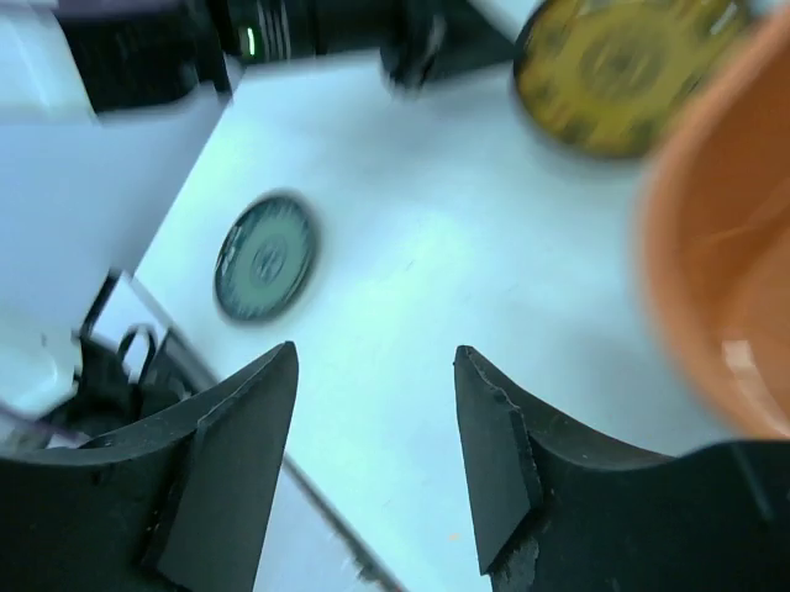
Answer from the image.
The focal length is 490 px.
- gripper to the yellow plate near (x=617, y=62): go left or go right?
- right
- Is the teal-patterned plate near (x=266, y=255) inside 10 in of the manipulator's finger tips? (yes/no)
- no
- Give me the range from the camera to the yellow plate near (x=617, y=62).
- 13.4 in
